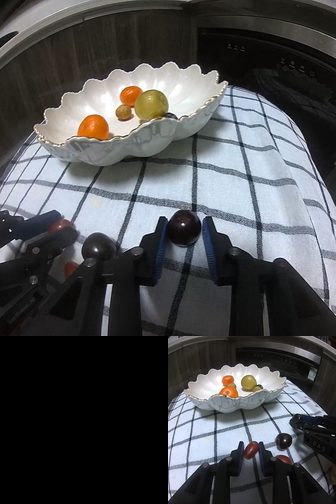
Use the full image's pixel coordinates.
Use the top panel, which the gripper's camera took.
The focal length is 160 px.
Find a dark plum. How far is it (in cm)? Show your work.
Pixel: (184, 230)
Edge pixels: (168, 221), (199, 234)
Apparent size = sqrt((199 - 168)**2 + (234 - 221)**2) = 34 px
True size ~ 2.4 cm
Depth = focal length * true size / apparent size = 160 * 2.4 / 34 = 11.3 cm
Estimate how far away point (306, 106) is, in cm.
27.2
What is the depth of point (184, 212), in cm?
11.5
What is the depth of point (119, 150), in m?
0.127
